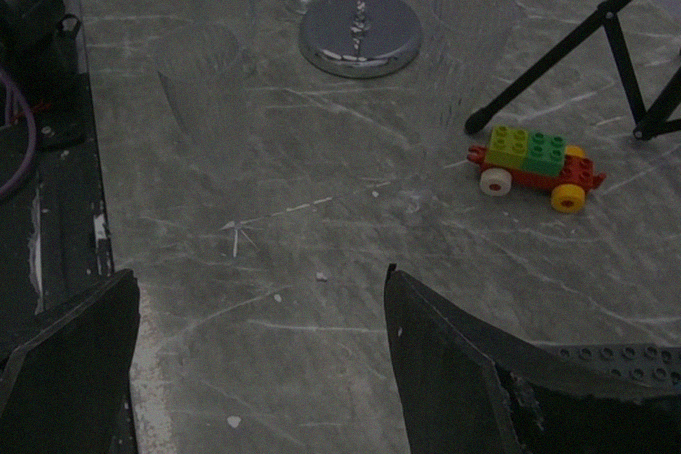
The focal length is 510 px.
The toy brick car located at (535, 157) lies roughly 388 mm from the fingertips.
